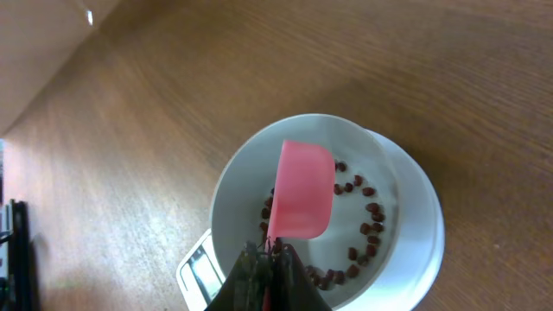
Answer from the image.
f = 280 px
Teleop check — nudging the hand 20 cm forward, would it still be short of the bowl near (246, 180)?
no
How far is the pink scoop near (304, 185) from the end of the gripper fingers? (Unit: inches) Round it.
1 in
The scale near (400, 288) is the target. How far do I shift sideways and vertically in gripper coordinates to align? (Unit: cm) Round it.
right by 7 cm, down by 7 cm
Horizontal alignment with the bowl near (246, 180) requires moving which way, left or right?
left
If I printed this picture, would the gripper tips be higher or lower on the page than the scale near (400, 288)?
higher
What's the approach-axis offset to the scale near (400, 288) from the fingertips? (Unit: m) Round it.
0.05 m
